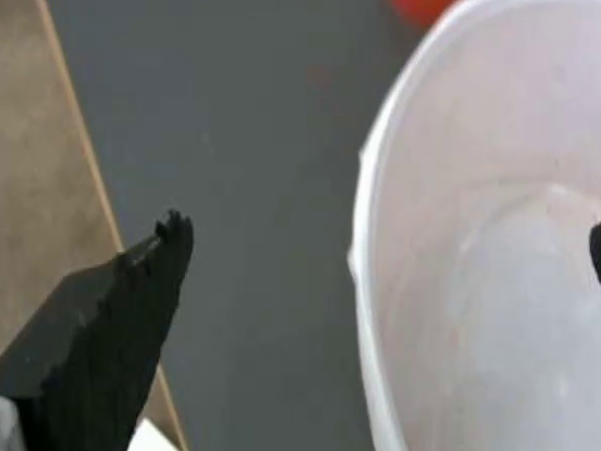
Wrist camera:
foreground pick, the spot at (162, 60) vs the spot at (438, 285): spot at (438, 285)
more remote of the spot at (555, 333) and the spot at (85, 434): spot at (555, 333)
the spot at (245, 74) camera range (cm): 29.6
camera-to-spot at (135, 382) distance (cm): 9.8
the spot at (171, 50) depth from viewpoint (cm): 30.0
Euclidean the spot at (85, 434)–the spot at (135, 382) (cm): 1.5
